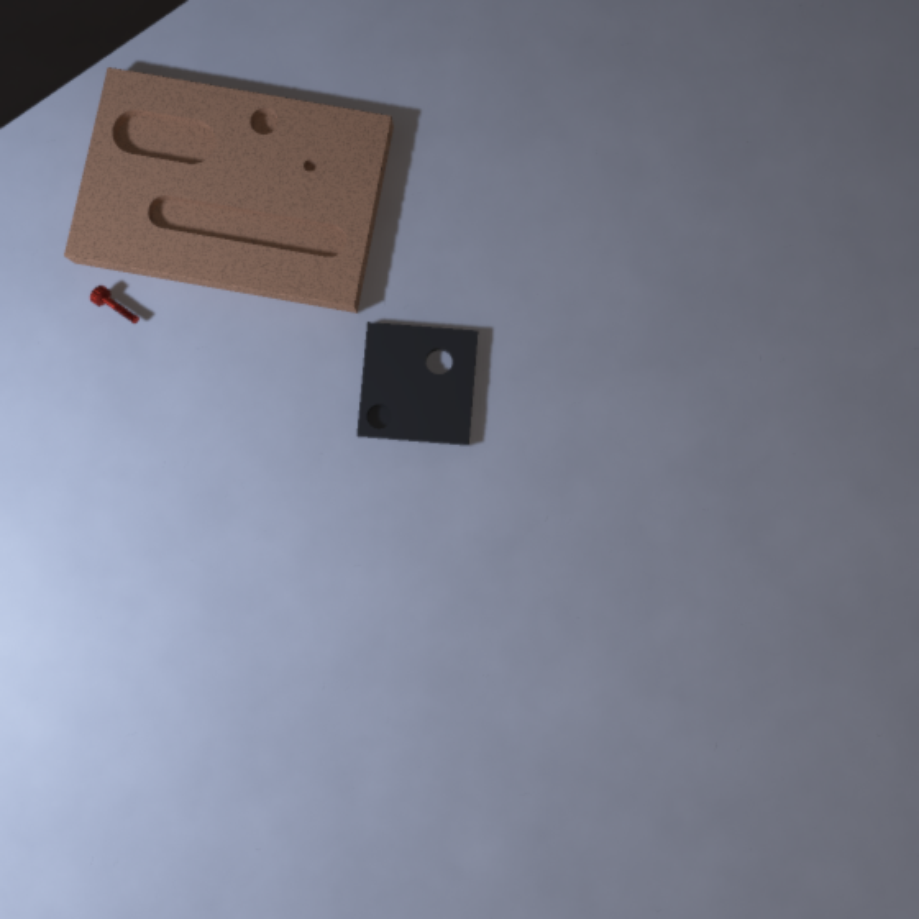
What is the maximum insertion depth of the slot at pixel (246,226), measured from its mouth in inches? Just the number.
0.3
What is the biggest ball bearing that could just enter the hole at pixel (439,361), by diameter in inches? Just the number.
0.7
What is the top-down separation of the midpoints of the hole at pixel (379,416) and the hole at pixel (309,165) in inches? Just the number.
7.3
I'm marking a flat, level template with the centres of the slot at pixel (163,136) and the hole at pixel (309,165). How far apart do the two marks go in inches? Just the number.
4.2
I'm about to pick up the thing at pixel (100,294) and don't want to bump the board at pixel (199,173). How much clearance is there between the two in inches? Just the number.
0.5
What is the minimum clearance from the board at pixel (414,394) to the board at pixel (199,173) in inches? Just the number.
0.5
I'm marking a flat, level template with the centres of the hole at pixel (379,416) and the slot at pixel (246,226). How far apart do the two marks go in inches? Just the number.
6.4
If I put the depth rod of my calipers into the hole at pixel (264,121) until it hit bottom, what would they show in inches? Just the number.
0.3
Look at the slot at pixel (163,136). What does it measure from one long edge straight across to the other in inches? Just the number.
1.3
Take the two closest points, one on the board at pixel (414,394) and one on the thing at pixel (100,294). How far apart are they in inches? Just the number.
6.3
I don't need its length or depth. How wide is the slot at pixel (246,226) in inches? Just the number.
0.9
